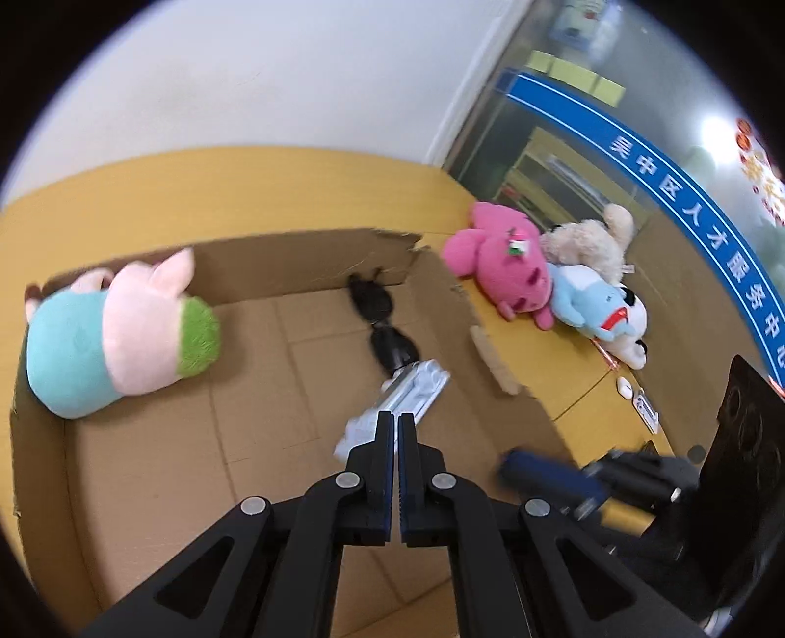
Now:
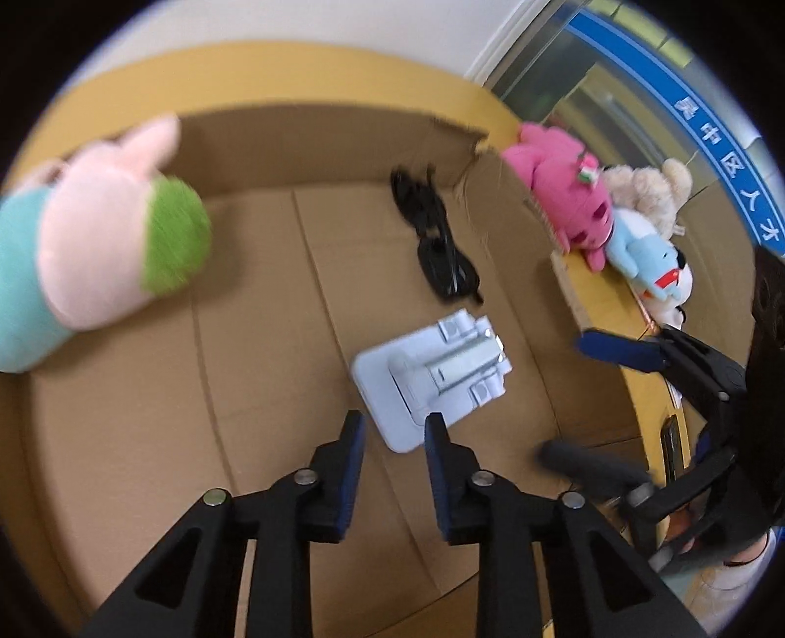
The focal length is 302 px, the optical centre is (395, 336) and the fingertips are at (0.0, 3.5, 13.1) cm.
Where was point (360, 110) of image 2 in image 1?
[317, 235]
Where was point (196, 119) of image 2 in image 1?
[202, 246]
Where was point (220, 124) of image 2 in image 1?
[218, 250]
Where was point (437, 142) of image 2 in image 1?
[381, 249]
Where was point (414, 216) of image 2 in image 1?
[367, 312]
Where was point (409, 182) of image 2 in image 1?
[362, 285]
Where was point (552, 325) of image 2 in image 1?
[484, 384]
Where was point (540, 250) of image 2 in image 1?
[466, 326]
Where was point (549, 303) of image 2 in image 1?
[479, 367]
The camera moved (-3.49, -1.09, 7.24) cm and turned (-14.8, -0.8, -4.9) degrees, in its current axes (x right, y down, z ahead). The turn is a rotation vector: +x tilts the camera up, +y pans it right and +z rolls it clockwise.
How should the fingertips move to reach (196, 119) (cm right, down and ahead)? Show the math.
In image 1: (202, 246)
Lens distortion: too large to triangulate
Estimated depth ≈ 11.7 cm
Right of the camera ≈ -12.1 cm
Down from the camera ≈ -13.2 cm
From the fingertips = (right, down, depth) − fingertips = (-12.1, -13.2, 11.7) − (0.0, 3.5, 13.1) = (-12.1, -16.7, -1.4) cm
Between the fingers? no
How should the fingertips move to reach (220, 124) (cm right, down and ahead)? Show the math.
In image 1: (218, 250)
Lens distortion: too large to triangulate
Estimated depth ≈ 13.1 cm
Right of the camera ≈ -11.1 cm
Down from the camera ≈ -13.4 cm
From the fingertips = (right, down, depth) − fingertips = (-11.1, -13.4, 13.1) − (0.0, 3.5, 13.1) = (-11.1, -16.9, 0.0) cm
Between the fingers? no
